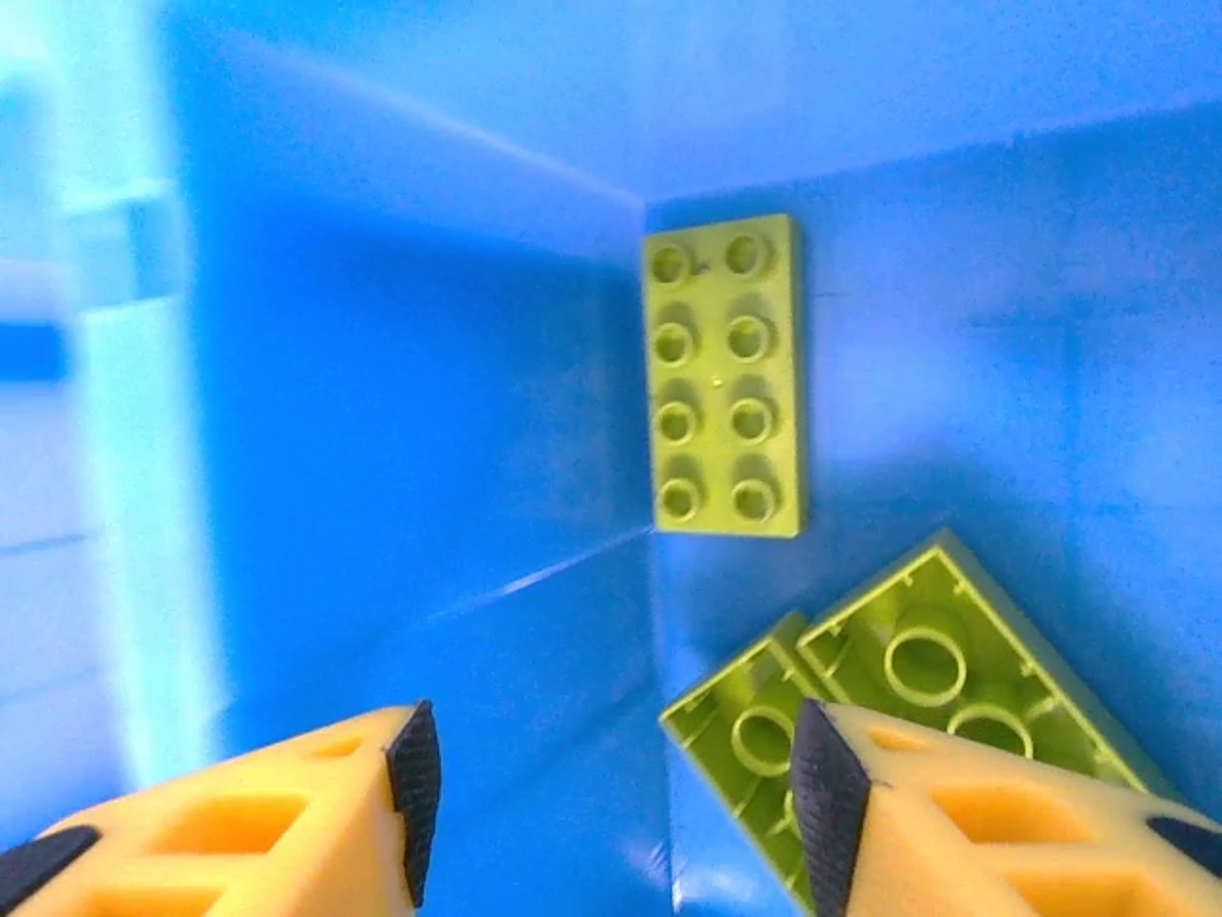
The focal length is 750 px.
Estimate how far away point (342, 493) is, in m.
0.10
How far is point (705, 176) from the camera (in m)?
0.15
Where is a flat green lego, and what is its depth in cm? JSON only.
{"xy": [726, 377], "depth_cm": 15.3}
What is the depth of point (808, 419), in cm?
15.5
